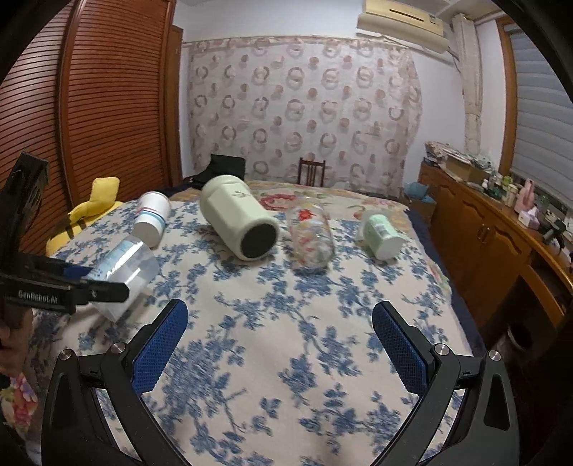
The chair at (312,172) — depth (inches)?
80.9

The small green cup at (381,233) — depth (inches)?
11.9

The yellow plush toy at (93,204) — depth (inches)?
21.6

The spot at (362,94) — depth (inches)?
62.5

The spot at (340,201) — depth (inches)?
49.5

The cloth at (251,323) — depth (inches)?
8.4

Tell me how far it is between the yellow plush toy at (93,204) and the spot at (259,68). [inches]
73.8

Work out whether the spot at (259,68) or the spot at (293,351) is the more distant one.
spot at (259,68)

